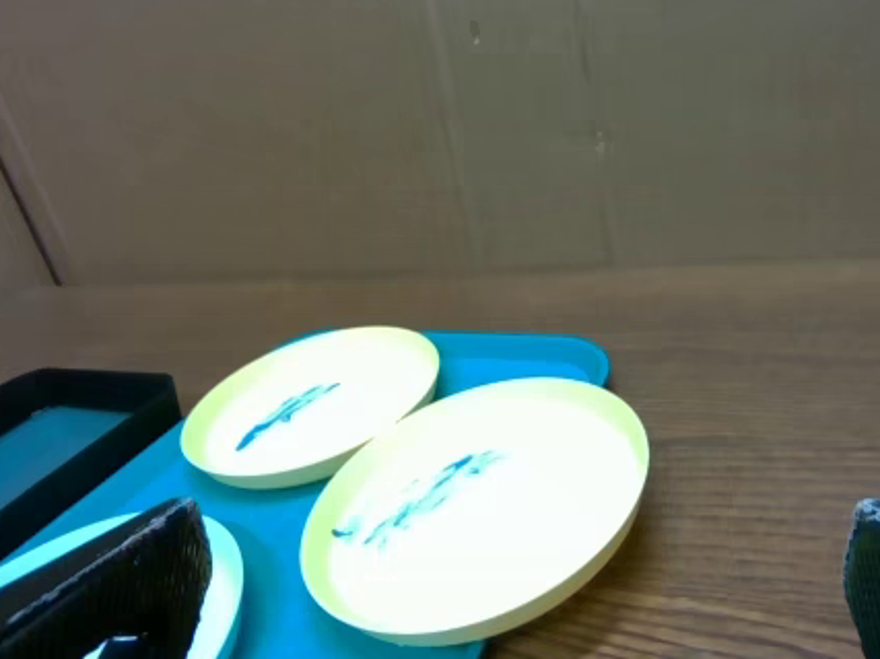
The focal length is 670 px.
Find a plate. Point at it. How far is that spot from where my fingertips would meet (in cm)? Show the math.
Where the fingertips would meet: pixel (522, 535), depth ~ 9.5 cm
Plate: pixel (472, 515), depth ~ 35.6 cm
Forward = object depth - fingertip depth = 35.6 - 9.5 = 26.1 cm
Right of the fingertips ~ -2.7 cm
Down from the fingertips ~ 8.6 cm
Distance = sqrt(forward**2 + right**2 + down**2) = sqrt(26.1**2 + (-2.7)**2 + 8.6**2) = 27.6 cm
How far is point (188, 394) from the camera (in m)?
0.564
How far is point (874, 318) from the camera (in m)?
0.482
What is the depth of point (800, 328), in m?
0.485
